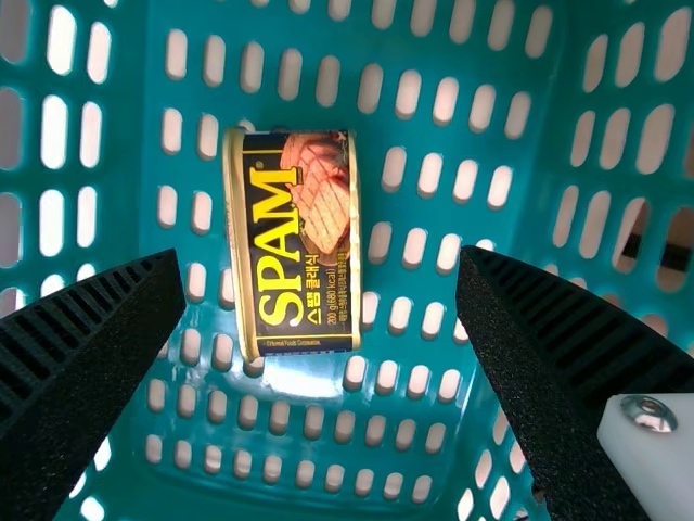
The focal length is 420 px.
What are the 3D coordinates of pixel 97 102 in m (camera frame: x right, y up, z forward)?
(-0.104, 0.063, 0.173)

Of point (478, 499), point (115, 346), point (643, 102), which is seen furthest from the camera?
point (478, 499)

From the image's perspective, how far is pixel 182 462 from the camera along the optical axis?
249 millimetres

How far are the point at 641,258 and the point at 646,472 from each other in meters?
0.104

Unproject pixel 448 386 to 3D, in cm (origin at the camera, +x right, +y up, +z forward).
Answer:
(5.7, -7.4, 23.6)

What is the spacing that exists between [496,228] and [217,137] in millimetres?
145

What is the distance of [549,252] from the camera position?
19.0 cm

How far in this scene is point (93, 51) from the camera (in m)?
0.175

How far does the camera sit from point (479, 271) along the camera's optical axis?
0.365ft

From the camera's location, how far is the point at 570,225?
0.587 feet

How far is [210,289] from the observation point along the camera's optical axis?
0.729 ft

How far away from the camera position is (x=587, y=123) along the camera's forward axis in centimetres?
17.5

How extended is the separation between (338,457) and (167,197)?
0.174 meters

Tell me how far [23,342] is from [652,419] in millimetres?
111

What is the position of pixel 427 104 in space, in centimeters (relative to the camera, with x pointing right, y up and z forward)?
(3.8, 7.0, 19.9)

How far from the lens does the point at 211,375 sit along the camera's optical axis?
0.234 m

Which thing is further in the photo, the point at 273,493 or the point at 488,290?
the point at 273,493

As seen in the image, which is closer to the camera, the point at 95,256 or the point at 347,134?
the point at 347,134

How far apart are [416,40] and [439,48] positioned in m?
0.011

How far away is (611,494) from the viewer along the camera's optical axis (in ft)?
0.203

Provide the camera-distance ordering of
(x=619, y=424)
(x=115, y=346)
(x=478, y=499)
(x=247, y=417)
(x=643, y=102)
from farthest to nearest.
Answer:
(x=247, y=417)
(x=478, y=499)
(x=643, y=102)
(x=115, y=346)
(x=619, y=424)

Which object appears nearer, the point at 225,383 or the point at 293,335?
the point at 293,335

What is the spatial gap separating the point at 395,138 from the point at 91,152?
0.453ft
